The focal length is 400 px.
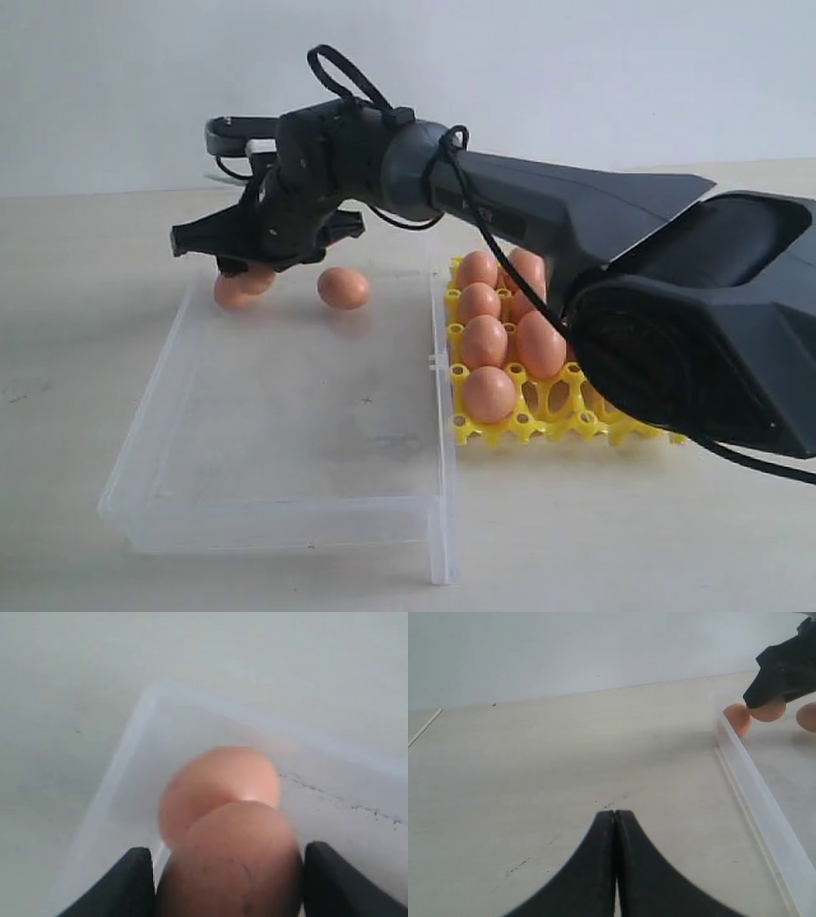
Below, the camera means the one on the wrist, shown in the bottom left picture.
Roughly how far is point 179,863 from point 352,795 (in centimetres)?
11.4

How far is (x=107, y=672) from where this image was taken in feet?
0.812

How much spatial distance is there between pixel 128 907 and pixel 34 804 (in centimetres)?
16.5

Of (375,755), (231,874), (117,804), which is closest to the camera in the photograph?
(231,874)

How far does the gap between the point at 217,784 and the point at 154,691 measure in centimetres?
9.5

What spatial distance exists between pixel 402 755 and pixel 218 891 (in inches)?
5.15

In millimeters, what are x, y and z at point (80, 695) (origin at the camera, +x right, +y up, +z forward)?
(-75, 42, 249)

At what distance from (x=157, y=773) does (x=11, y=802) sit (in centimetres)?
9.1

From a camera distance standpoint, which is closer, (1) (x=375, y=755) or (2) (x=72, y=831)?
(1) (x=375, y=755)

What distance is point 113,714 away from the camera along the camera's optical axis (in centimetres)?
23.7

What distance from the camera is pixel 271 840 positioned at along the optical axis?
10.8 cm

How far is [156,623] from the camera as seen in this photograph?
251 millimetres

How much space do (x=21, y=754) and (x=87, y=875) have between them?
0.288 feet

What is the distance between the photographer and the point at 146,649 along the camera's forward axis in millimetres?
245

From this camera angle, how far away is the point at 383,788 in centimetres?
18.7

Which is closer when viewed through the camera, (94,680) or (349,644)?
(349,644)

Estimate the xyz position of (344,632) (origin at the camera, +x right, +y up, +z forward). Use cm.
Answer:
(7.7, 7.2, 21.5)

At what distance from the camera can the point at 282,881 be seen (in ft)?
0.344

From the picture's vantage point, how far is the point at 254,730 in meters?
0.212

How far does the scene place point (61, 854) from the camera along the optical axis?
22.4 cm

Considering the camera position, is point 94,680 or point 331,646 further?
point 94,680

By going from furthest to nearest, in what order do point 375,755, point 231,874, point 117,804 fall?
point 117,804, point 375,755, point 231,874

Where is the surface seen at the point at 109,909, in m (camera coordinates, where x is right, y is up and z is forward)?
(-0.019, -0.030, 0.084)
